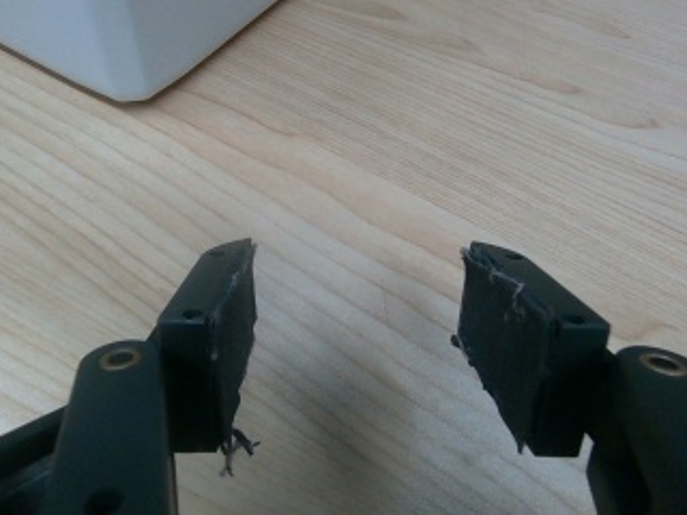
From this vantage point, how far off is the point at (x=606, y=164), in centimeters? 18.6cm
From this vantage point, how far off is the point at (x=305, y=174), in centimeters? 15.9cm
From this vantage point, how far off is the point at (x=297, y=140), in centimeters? 16.7cm
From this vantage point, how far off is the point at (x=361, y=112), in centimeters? 17.9cm
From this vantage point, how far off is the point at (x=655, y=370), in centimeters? 6.8cm
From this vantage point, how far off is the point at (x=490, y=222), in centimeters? 16.1cm
